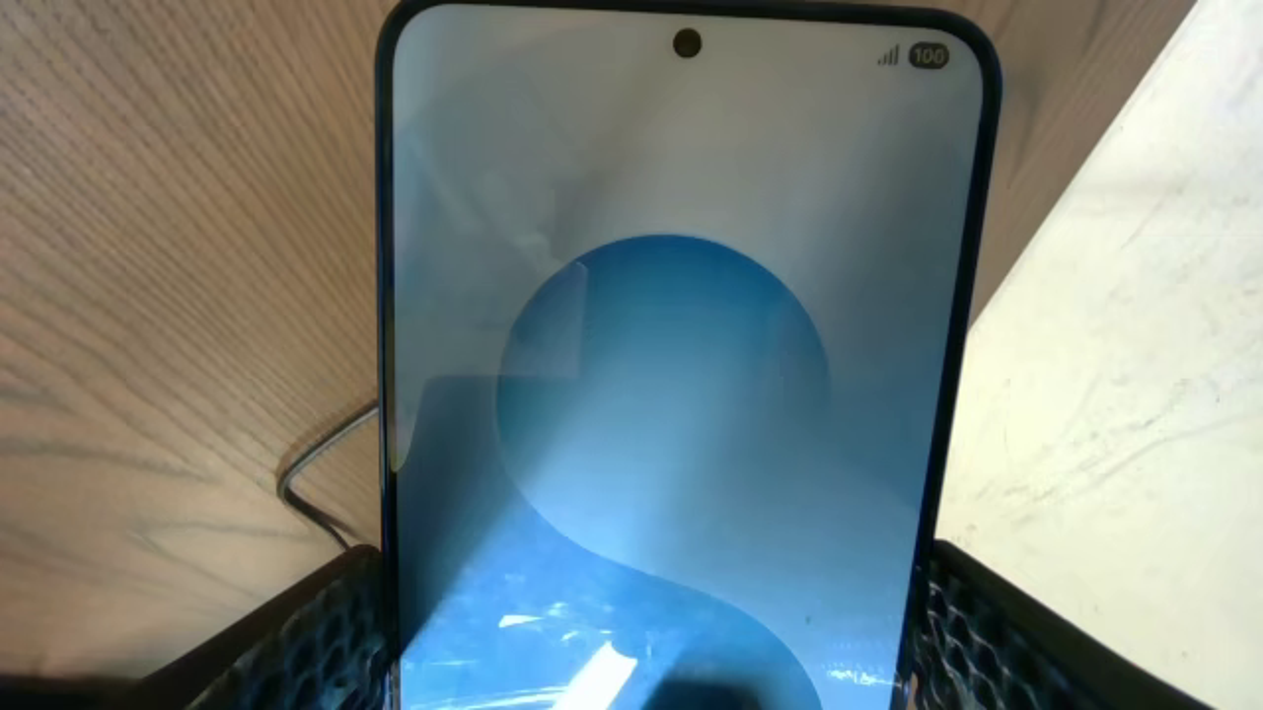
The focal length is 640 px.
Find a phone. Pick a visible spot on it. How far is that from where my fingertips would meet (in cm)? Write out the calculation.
Where the fingertips would meet: at (630, 582), depth ≈ 9.5 cm
Phone: at (681, 174), depth ≈ 7.6 cm
Forward = object depth - fingertip depth = 7.6 - 9.5 = -1.9 cm
Right of the fingertips ≈ 0.6 cm
Down from the fingertips ≈ -5.5 cm
Total distance = √(forward² + right² + down²) = √((-1.9)² + 0.6² + (-5.5)²) = 5.8 cm
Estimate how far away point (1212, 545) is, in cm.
43.3
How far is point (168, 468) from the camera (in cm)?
28.4
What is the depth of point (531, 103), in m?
0.076
